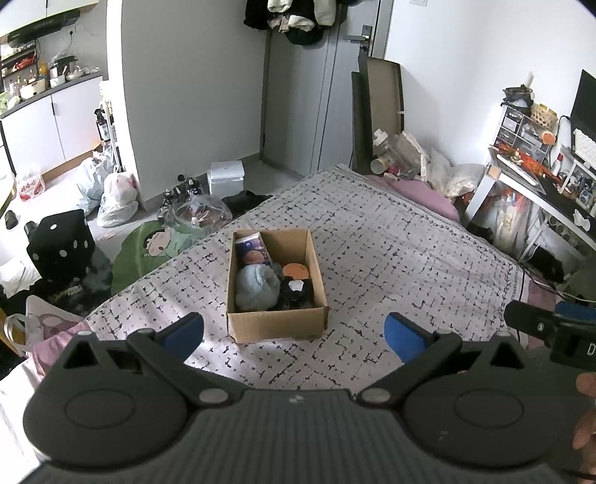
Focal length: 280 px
Measure the straight-line distance from the spot at pixel 504,222 to the open cardboard box seen at 278,323. (Unit: mm) Number only. Answer "none" if you can't see it.
Answer: 1038
How far is the spot at pixel 249,74 from me, looking through this camera? (Unit: mm) Number only.
Answer: 1459
Where in the image do you see the black dice cushion, and how far from the camera (in mm)? Answer "none" if you can't see it.
Answer: 62,242, 884 millimeters
